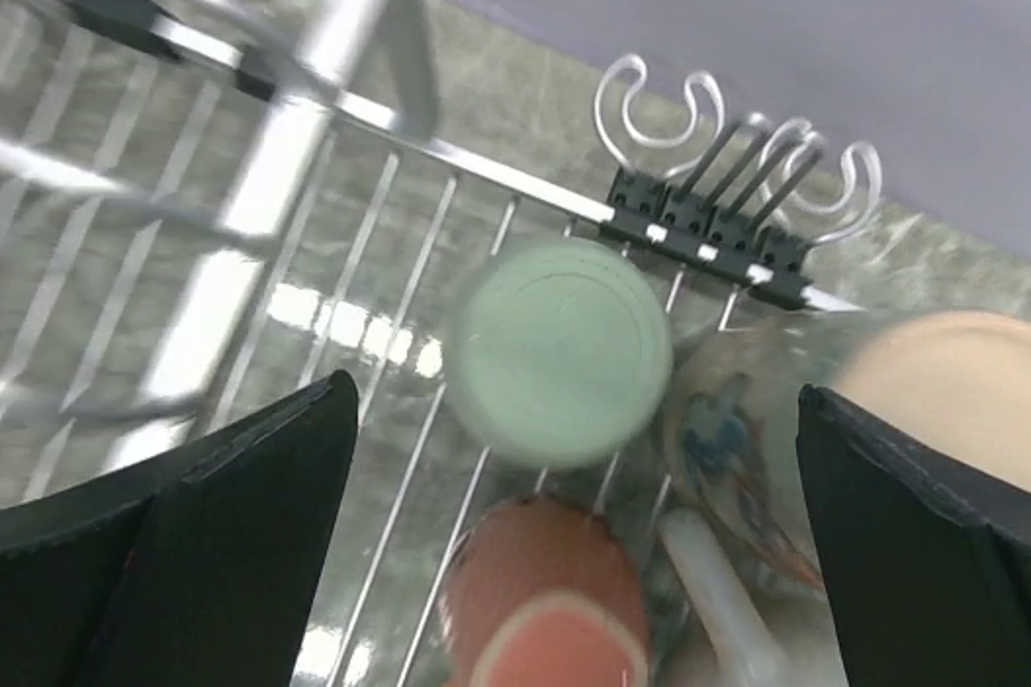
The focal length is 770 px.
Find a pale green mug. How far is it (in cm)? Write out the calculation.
Position in the image: (560, 347)
Edge pixels: (556, 235), (556, 468)
Apparent span = 468 − 235 = 233 px
Real span ≈ 5.7 cm
Depth = focal length × real span ÷ apparent span = 770 × 5.7 ÷ 233 = 18.8 cm
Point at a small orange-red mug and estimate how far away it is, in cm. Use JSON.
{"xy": [540, 637], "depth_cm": 19.7}
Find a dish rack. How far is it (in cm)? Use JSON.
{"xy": [276, 167], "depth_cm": 12.8}
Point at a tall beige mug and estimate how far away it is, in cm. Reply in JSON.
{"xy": [981, 402], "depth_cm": 16.3}
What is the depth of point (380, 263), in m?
0.323
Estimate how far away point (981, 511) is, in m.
0.085
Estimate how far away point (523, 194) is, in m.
0.333
